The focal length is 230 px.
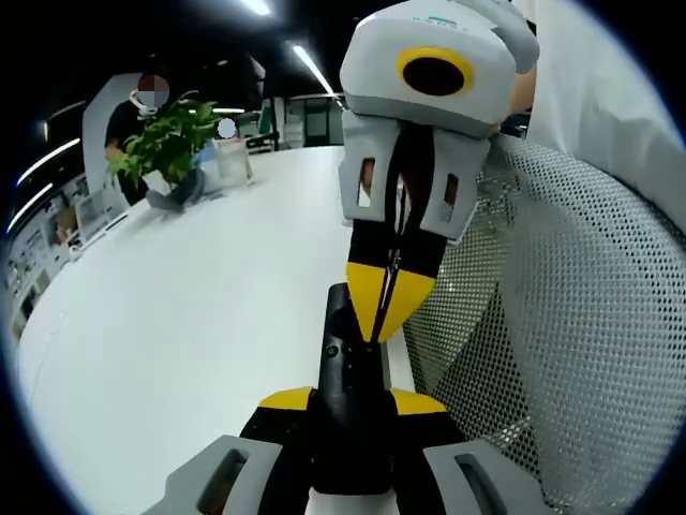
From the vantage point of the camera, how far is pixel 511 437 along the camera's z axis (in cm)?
9.1

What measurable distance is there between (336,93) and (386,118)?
19.398 feet

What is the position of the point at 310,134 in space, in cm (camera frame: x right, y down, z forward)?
(-107.2, -336.3, 451.8)

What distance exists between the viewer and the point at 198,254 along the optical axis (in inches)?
10.12

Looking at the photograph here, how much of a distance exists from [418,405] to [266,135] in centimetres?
182.1

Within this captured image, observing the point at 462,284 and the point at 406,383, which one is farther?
the point at 462,284

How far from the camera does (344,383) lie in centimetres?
11.0

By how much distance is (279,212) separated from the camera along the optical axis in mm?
356

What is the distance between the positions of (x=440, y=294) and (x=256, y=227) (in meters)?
0.27

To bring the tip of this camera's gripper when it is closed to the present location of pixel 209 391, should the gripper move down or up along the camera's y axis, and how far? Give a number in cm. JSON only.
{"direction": "down", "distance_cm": 2.8}

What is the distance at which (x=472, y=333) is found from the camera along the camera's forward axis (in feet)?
0.48

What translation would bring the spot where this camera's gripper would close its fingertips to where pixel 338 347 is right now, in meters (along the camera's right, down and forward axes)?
(-0.008, -0.009, 0.007)

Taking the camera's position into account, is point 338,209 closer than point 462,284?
No

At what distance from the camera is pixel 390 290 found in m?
0.12

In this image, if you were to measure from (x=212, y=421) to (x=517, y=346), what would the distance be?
200 millimetres

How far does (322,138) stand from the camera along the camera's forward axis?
182.86 inches

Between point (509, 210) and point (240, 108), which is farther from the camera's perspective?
point (240, 108)

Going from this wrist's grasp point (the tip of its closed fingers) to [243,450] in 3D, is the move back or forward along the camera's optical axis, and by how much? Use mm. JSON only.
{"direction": "back", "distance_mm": 75}

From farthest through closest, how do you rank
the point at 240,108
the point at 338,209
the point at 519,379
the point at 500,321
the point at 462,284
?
the point at 240,108
the point at 338,209
the point at 462,284
the point at 500,321
the point at 519,379

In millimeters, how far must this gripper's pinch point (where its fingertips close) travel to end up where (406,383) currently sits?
38

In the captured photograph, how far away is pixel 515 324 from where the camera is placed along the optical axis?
120 mm

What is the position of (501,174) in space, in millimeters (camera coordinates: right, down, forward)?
(120, -85, 145)

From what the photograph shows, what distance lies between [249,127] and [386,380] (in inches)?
253.15

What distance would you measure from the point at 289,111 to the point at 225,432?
5.93m

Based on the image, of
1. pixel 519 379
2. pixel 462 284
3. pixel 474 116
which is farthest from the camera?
pixel 462 284

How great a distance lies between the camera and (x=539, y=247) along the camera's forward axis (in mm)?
113

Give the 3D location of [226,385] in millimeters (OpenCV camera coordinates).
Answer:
(-88, 74, 124)
